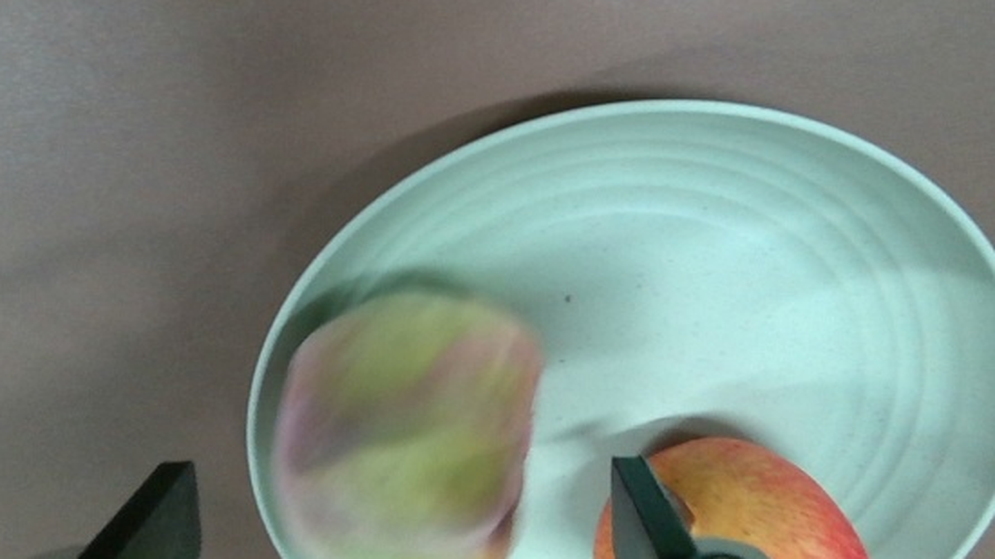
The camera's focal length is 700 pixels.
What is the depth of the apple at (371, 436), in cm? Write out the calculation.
True span: about 6.2 cm
Opposite edges: (275, 421), (524, 462)
Span in the image = sqrt((524 - 275)^2 + (462 - 421)^2) = 252 px
Distance from the camera = focal length * true span / span in the image = 700 * 6.2 / 252 = 17.2 cm
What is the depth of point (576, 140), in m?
0.173
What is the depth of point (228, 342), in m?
0.217
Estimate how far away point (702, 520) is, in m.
0.188
